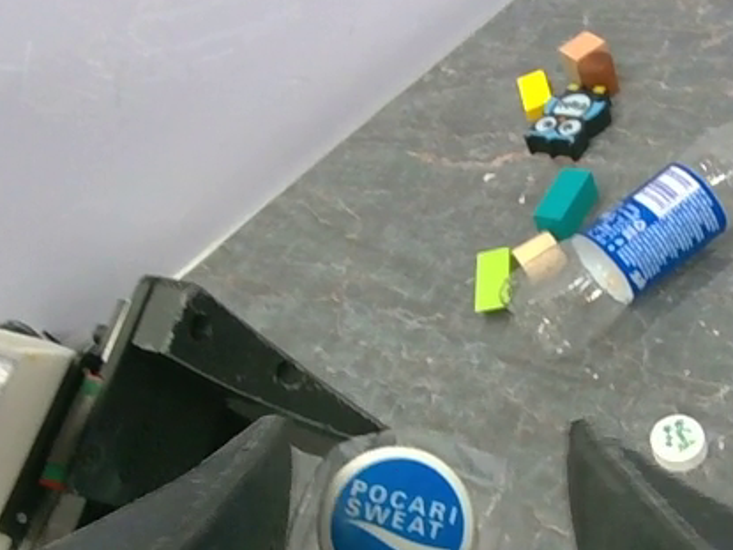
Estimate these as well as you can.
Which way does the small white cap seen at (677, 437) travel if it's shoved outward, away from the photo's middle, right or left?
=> right
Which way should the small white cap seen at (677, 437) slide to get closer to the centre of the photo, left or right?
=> left
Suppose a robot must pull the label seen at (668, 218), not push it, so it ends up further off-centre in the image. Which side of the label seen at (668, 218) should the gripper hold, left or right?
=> right
